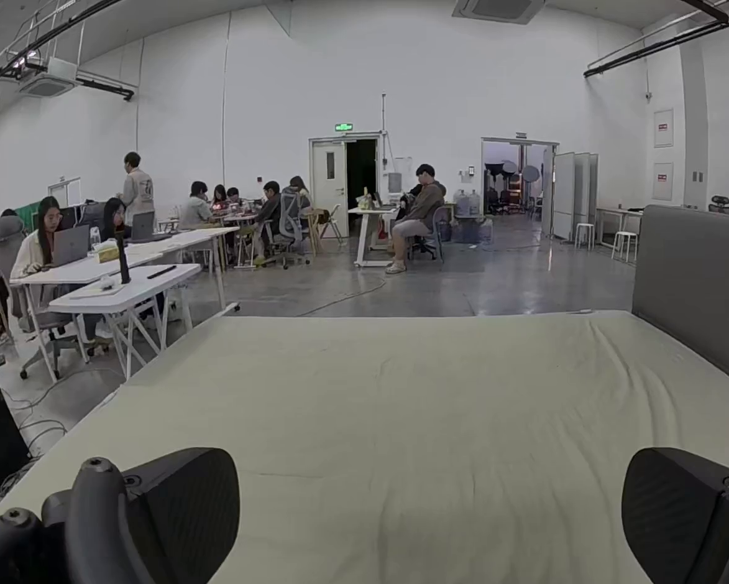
Compute the depth difference, the spot at column 637, row 61 minus the spot at column 346, row 423. No need to be exact. Answer: 11 feet
Camera distance of the spot at column 568, row 95? No need to be exact. Answer: 18 feet
From where this photo was taken, how far away is the spot at column 196, row 115? No need to be exact. Answer: 22 feet
What's the z-distance of the spot at column 513, row 327 from the camera? No need to be exact. Answer: 4 feet
So how far away from us is the spot at column 603, row 162 in this picture? No need to be exact. Answer: 17 feet
What is the true 3D distance from the spot at column 346, row 423 to the spot at column 637, row 61? No need to be exact. Answer: 24 feet
